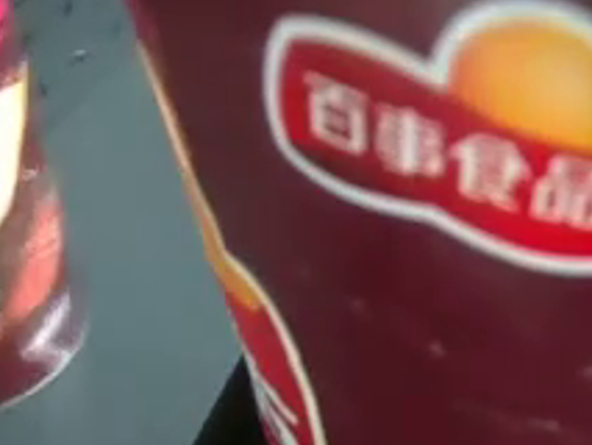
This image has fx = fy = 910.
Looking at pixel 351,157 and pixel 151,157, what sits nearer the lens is pixel 351,157.
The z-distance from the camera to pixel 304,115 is 4 cm.
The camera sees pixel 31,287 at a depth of 28 cm.
